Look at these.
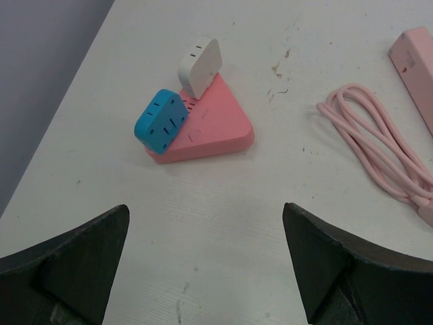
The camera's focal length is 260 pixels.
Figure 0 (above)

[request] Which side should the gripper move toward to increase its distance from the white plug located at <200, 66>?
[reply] right
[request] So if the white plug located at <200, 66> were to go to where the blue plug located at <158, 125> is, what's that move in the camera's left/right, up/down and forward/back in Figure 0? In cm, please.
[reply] left: 4.2cm, down: 7.1cm and back: 2.1cm
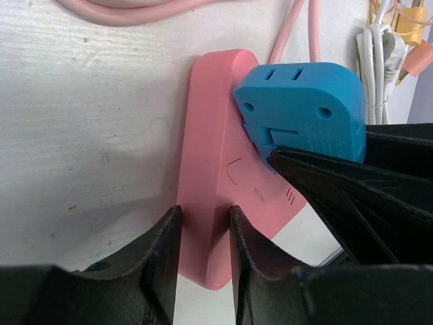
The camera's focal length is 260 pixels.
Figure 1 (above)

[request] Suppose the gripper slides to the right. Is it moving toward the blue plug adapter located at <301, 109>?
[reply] yes
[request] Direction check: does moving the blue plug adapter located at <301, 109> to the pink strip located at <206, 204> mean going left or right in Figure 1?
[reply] left
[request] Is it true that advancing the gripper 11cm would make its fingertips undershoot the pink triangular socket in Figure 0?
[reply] yes
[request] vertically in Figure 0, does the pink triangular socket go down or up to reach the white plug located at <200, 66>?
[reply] up
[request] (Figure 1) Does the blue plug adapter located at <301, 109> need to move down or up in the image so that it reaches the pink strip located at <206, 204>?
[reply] down
